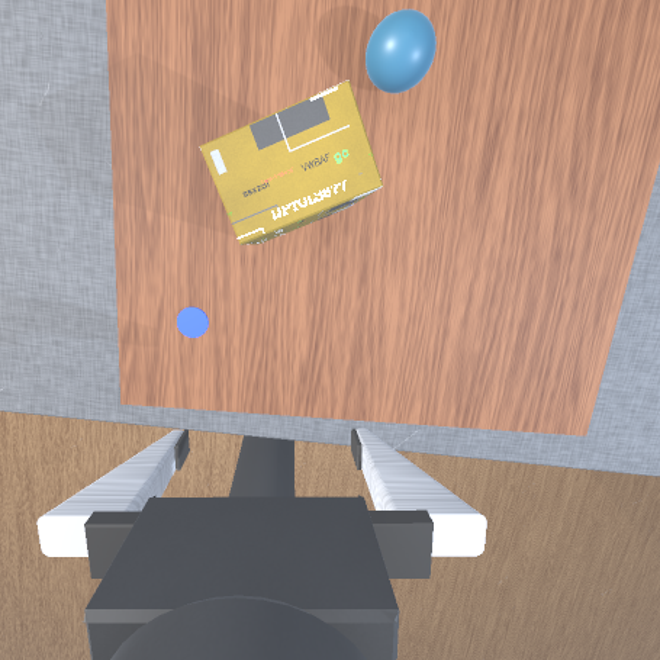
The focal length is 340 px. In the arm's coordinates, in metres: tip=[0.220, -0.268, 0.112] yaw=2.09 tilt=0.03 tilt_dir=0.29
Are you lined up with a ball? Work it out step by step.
Ball: at (401, 51)
Where the gripper would land: (278, 361)
Offset right in the picture ≈ 0.071 m
Offset up in the picture ≈ 0.193 m
Picture right, in the arm's axes = (cos(yaw), sin(yaw)) = (cos(2.09), sin(2.09)) = (-0.496, 0.868)
Picture up, in the arm's axes = (-sin(yaw), cos(yaw)) = (-0.868, -0.496)
Move = offset right * picture right + offset up * picture up = 0.071 * (-0.496, 0.868) + 0.193 * (-0.868, -0.496) = (-0.203, -0.034) m
Goal = tip + move = (0.220, -0.268) + (-0.203, -0.034) = (0.017, -0.302) m
Length of the move = sqrt((-0.203)^2 + (-0.034)^2) = 0.206 m
Lined up (within 0.02 m)? 0.206 >= 0.02, so no
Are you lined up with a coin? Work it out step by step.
Coin: at (192, 322)
Where the gripper would land: (278, 361)
Offset right in the picture ≈ -0.065 m
Offset up in the picture ≈ 0.031 m
Picture right, in the arm's axes = (cos(yaw), sin(yaw)) = (cos(2.09), sin(2.09)) = (-0.496, 0.868)
Picture up, in the arm's axes = (-sin(yaw), cos(yaw)) = (-0.868, -0.496)
Move = offset right * picture right + offset up * picture up = -0.065 * (-0.496, 0.868) + 0.031 * (-0.868, -0.496) = (0.005, -0.072) m
Goal = tip + move = (0.220, -0.268) + (0.005, -0.072) = (0.225, -0.340) m
Length of the move = sqrt(0.005^2 + (-0.072)^2) = 0.072 m
Lined up (within 0.02 m)? 0.072 >= 0.02, so no
